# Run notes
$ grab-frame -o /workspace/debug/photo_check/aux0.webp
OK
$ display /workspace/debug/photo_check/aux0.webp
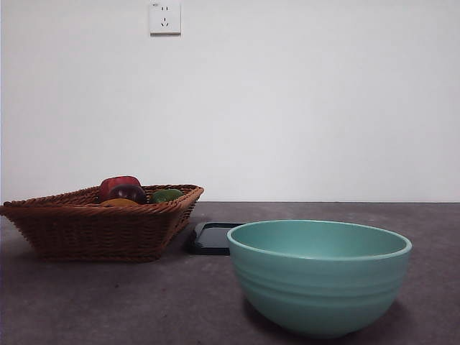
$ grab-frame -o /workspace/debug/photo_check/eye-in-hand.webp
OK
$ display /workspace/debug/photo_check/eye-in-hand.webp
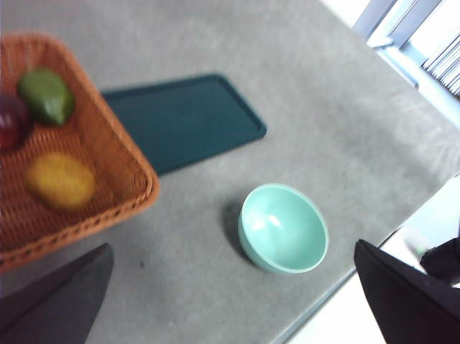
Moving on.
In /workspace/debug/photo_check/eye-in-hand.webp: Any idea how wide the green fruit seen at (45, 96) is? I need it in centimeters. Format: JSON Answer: {"value_cm": 5.0}
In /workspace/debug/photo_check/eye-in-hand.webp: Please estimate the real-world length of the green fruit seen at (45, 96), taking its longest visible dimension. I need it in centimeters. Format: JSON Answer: {"value_cm": 7.0}
